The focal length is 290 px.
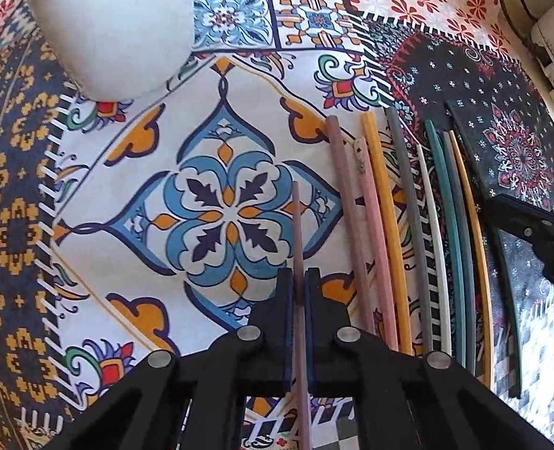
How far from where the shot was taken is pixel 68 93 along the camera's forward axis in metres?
0.130

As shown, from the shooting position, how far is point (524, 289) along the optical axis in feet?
0.493

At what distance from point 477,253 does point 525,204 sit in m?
0.046

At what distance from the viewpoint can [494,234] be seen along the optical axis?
15.5 centimetres

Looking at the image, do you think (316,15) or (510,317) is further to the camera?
(316,15)

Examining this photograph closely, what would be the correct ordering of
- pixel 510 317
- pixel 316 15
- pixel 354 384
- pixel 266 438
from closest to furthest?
pixel 354 384 < pixel 266 438 < pixel 510 317 < pixel 316 15

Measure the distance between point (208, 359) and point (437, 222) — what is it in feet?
0.447

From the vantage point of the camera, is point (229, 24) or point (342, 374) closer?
point (342, 374)

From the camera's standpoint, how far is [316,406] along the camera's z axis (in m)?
0.119

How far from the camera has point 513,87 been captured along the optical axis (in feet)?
0.652

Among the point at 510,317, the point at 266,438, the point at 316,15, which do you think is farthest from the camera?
the point at 316,15

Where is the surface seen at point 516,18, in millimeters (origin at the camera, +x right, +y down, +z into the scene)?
(333, -287, 219)

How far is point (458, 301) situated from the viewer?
138 millimetres

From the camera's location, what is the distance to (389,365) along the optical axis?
6.4 centimetres

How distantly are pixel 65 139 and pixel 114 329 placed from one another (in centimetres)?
10.4

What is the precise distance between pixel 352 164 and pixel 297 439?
0.478ft

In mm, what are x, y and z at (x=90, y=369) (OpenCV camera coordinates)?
(-91, 71, 106)

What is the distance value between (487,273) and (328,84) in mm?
154

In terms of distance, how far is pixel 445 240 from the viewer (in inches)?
5.83

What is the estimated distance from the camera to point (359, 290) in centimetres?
13.2

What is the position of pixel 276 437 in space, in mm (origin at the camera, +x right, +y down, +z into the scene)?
(-3, 104, 113)

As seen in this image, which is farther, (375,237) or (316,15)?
(316,15)

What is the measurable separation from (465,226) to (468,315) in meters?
0.054
